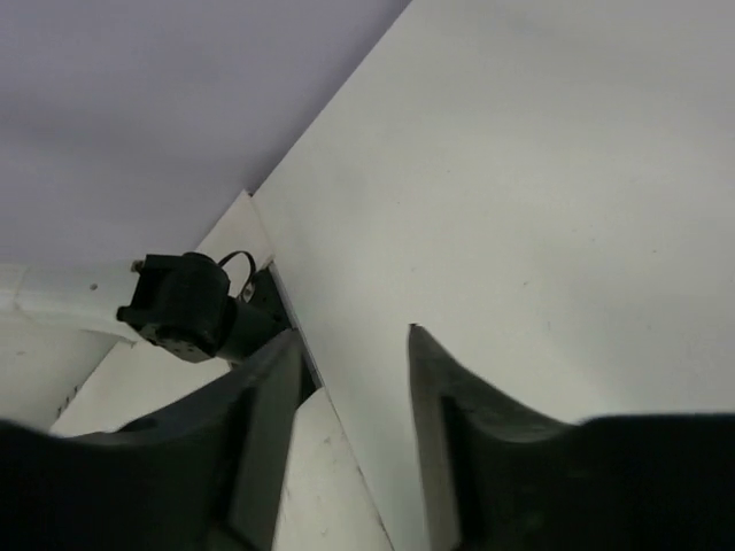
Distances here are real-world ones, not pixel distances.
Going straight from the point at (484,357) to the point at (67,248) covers 63.9 cm.
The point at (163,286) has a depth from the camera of 38.6 cm.
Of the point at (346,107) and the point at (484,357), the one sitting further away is the point at (346,107).
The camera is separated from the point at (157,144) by 61.9 cm.
